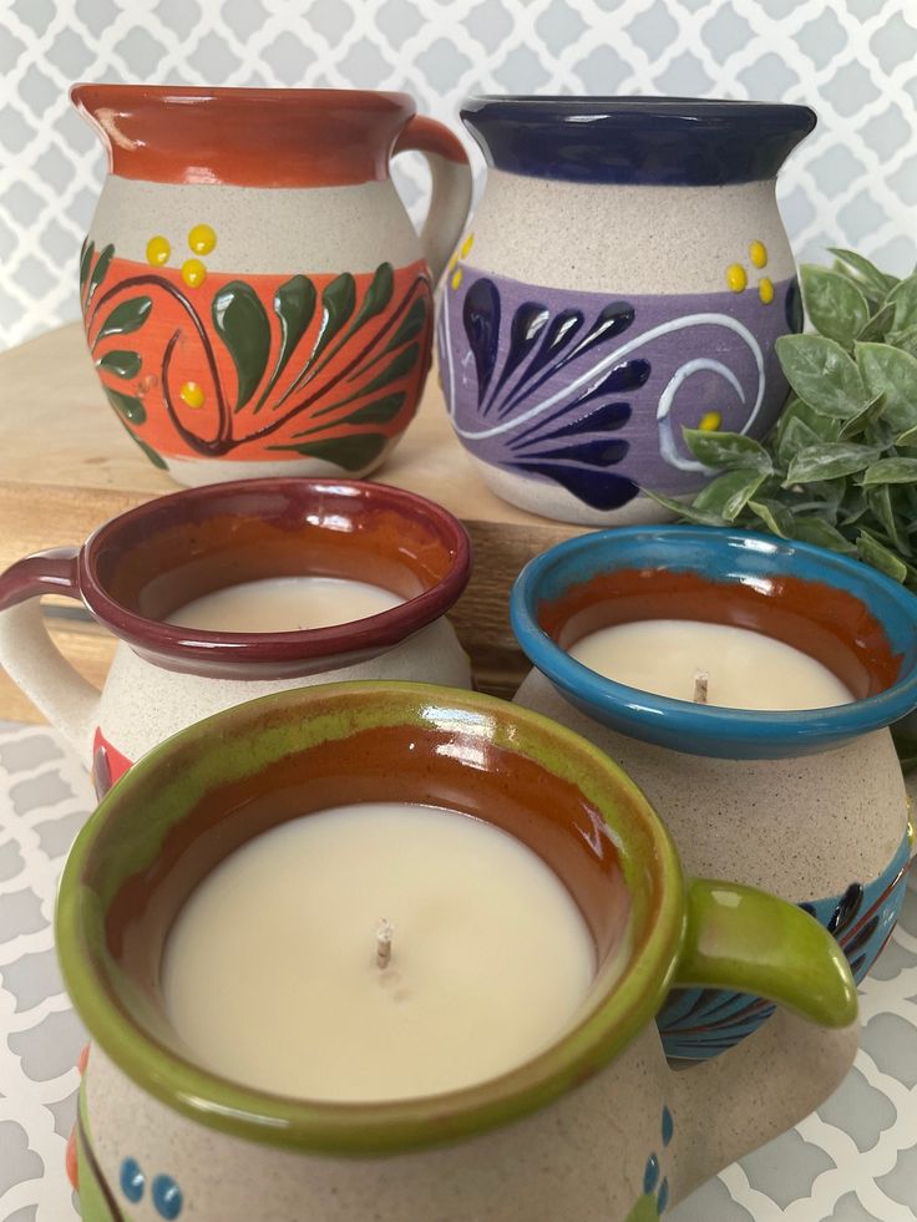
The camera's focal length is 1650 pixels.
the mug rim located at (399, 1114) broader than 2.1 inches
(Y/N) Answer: Y
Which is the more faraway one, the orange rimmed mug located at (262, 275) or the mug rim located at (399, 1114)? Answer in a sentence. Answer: As for the orange rimmed mug located at (262, 275) and the mug rim located at (399, 1114), the farther away is the orange rimmed mug.
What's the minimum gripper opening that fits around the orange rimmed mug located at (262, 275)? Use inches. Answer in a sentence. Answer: The span of the orange rimmed mug located at (262, 275) from edge to edge is 3.9 inches.
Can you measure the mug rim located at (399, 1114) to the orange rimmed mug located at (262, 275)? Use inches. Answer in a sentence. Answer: The vector from the mug rim located at (399, 1114) to the orange rimmed mug located at (262, 275) has a length of 9.9 inches.
